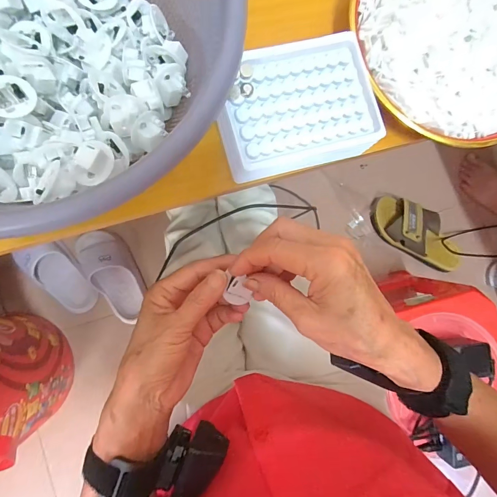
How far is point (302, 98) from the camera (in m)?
0.279
